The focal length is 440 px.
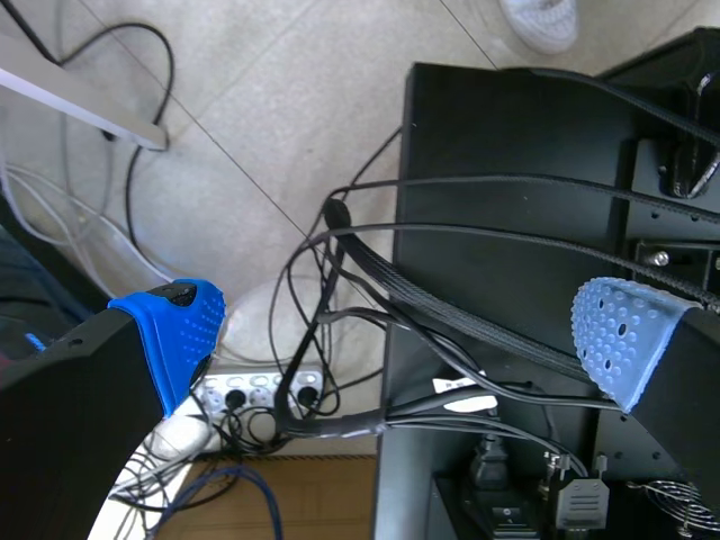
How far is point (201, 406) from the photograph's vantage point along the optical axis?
2.486 ft

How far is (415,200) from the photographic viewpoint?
29.5cm

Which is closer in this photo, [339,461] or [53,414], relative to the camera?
[53,414]

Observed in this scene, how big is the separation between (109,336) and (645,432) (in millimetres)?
373

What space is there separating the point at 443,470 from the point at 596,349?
266 mm

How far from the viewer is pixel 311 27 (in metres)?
0.691

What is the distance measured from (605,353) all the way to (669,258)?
0.857 feet

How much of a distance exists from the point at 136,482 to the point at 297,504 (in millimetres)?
301

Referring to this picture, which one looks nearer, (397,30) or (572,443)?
(572,443)

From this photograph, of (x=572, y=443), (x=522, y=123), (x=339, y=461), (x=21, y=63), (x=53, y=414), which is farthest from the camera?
(x=339, y=461)

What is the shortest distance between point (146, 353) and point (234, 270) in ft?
2.236

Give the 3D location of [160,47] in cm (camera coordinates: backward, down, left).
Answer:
(-68.0, -36.0, 31.4)

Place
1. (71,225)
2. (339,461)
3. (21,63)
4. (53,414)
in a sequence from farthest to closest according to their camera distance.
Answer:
(339,461)
(71,225)
(21,63)
(53,414)

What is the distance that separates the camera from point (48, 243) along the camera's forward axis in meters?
0.646

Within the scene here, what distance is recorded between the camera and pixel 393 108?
0.723 meters

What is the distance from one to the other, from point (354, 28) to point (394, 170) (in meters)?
0.230

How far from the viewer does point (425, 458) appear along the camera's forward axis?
0.328 m

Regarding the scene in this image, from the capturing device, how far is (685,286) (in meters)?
0.193

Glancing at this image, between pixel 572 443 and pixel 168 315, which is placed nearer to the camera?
pixel 168 315

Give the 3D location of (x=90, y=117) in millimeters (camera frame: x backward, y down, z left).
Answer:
(-495, -183, 308)

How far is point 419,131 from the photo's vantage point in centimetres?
28.8

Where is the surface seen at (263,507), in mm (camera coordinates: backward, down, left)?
(-664, 346, 150)

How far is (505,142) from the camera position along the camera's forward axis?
0.293 metres
